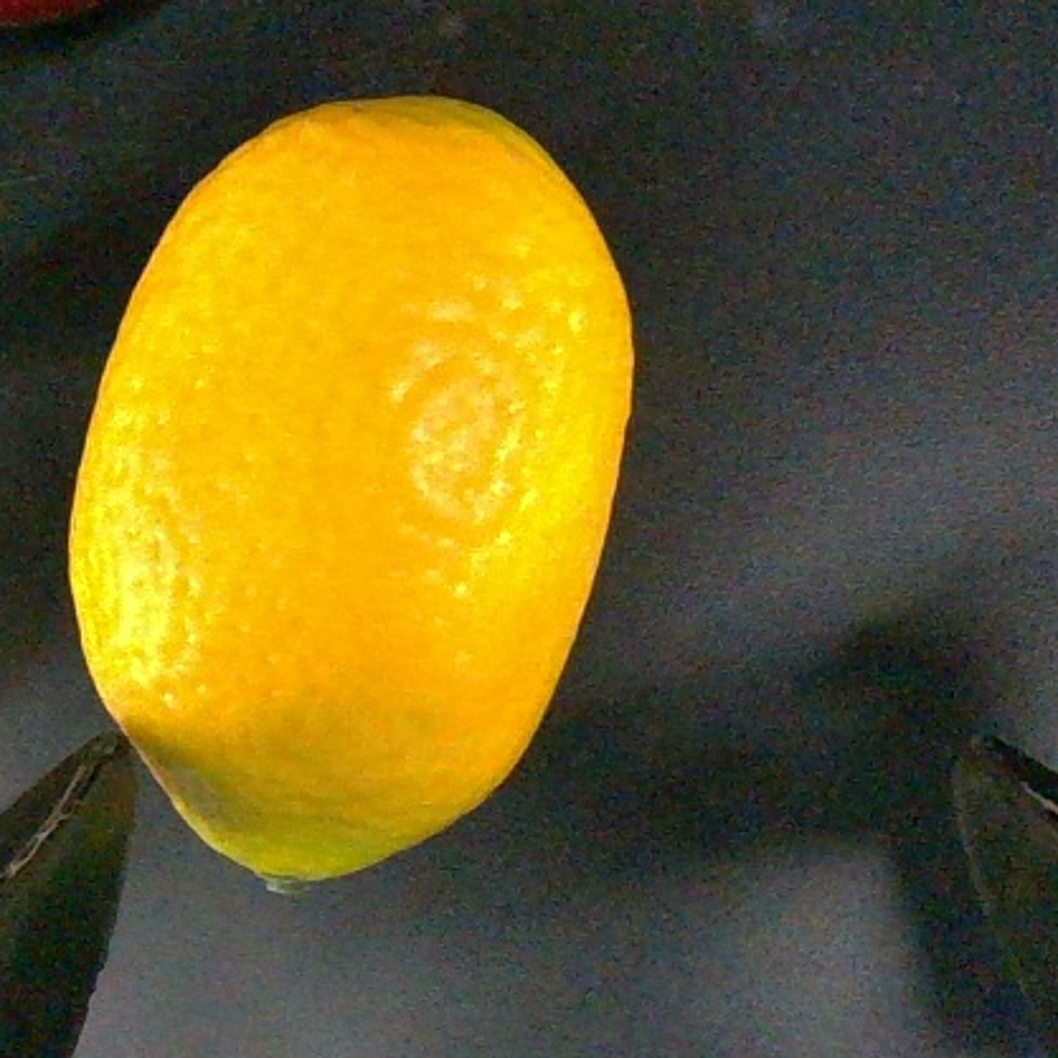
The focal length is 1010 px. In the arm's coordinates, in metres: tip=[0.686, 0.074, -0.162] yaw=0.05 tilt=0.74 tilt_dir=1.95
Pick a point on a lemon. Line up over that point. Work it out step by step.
Lemon: at (353, 473)
Going straight down, the gripper lands at: (534, 774)
Offset right in the picture ≈ -0.010 m
Offset up in the picture ≈ 0.025 m
Picture right, in the arm's axes = (cos(yaw), sin(yaw)) = (cos(0.05), sin(0.05)) = (0.999, 0.050)
Picture up, in the arm's axes = (-sin(yaw), cos(yaw)) = (-0.050, 0.999)
Move = offset right × picture right + offset up × picture up = -0.010 × (0.999, 0.050) + 0.025 × (-0.050, 0.999) = (-0.011, 0.024) m
Target = tip + move = (0.686, 0.074) + (-0.011, 0.024) = (0.675, 0.098) m
Distance to move = √((-0.011)² + 0.024²) = 0.026 m
Lined up already (within 0.02 m)? 0.026 ≥ 0.02, so no
